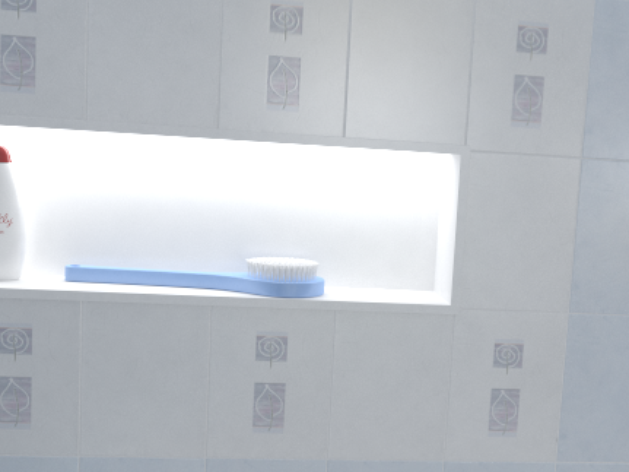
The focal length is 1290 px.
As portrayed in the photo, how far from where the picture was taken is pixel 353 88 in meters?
2.66

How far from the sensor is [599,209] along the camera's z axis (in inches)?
108

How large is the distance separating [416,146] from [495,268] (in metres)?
0.31

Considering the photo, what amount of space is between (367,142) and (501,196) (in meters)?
0.31

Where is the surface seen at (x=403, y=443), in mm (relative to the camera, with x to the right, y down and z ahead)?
(189, 443, 2749)

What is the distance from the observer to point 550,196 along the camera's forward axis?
272 cm

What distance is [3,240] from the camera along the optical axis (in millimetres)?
2717

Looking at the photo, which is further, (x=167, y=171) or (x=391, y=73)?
(x=167, y=171)

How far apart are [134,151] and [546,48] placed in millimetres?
894

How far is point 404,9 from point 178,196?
2.07ft

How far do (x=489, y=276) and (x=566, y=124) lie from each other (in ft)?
1.18

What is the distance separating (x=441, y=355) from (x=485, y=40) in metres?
0.66

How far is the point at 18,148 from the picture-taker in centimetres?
281

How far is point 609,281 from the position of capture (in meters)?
2.75

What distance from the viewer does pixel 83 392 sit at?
8.78ft

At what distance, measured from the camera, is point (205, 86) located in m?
2.64

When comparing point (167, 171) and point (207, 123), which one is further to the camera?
point (167, 171)

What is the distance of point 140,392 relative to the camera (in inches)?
106

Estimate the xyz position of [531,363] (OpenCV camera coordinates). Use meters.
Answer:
(0.47, 0.27, 2.76)

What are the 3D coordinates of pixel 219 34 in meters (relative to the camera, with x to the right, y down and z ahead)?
(-0.18, -0.39, 2.63)
